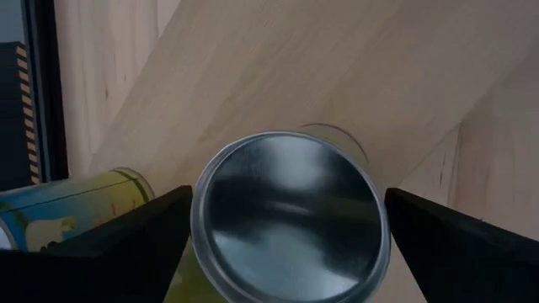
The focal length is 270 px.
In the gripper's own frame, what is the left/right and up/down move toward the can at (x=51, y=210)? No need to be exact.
13cm left, 3cm down
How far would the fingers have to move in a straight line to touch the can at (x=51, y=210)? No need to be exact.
approximately 14cm
